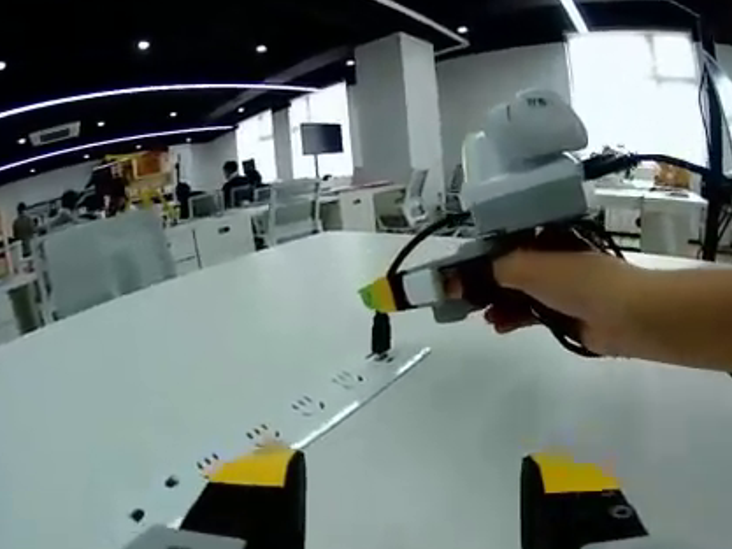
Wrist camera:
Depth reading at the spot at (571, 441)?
0.183 m
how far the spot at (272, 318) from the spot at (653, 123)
4.539 m
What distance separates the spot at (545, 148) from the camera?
0.172 m
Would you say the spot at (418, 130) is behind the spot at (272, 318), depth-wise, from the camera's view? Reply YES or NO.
YES
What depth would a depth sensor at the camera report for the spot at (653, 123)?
2.978 m
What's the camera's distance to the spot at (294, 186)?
2.451 m
